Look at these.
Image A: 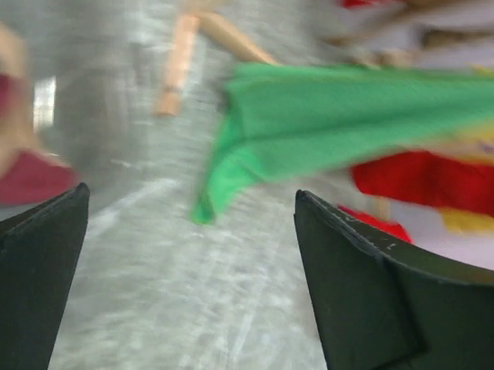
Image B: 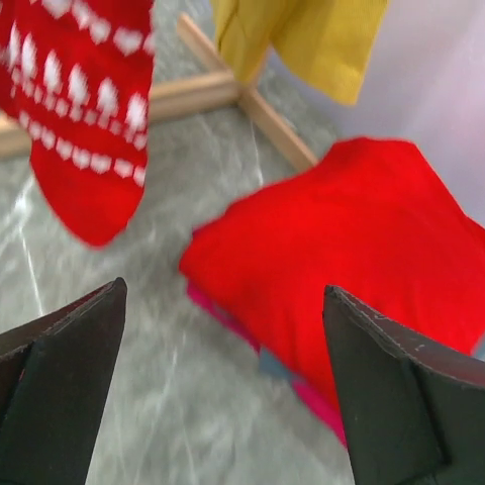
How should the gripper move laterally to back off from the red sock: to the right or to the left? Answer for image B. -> Right.
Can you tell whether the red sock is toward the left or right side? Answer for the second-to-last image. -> Right.
